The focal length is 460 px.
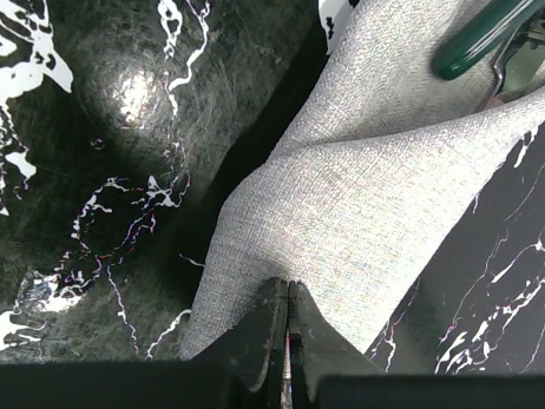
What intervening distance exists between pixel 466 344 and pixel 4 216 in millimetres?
243

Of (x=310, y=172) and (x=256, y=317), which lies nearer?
(x=256, y=317)

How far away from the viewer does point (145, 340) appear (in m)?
0.161

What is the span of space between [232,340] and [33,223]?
7.5 cm

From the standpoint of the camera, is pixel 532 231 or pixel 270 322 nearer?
pixel 270 322

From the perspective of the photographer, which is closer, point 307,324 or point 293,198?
point 307,324

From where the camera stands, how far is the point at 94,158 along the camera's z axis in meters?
0.134

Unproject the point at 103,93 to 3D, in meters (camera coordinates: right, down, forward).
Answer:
(-0.046, -0.030, 0.129)

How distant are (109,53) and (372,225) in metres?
0.094

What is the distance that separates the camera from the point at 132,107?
13.4 centimetres

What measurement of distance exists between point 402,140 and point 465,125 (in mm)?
24

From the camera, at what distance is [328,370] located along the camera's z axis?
0.075 metres

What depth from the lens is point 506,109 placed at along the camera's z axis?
155 mm

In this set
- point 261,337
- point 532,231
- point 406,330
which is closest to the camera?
point 261,337

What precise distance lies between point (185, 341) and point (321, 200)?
0.070 meters

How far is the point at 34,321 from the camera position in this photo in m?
0.141

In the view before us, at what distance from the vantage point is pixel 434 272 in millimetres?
223

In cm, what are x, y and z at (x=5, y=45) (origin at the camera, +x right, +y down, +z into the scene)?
(-6.4, -3.8, 11.6)

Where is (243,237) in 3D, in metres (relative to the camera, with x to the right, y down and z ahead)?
(-0.009, 0.010, 0.144)

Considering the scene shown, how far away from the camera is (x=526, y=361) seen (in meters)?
0.307

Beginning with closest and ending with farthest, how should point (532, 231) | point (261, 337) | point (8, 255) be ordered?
point (261, 337)
point (8, 255)
point (532, 231)

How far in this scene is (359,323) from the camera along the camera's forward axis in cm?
17.1

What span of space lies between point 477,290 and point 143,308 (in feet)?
0.597
